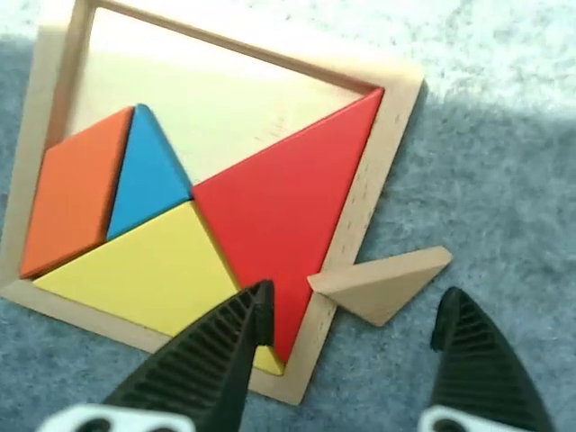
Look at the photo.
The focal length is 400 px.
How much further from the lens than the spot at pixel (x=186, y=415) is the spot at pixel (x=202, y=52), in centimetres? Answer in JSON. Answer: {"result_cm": 5.6}
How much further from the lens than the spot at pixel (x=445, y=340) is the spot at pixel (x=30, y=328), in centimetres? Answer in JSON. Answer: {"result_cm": 6.2}
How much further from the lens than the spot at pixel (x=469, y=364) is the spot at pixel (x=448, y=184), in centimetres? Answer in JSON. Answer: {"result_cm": 4.3}
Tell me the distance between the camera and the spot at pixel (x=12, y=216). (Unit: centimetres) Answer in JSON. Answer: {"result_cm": 14.4}
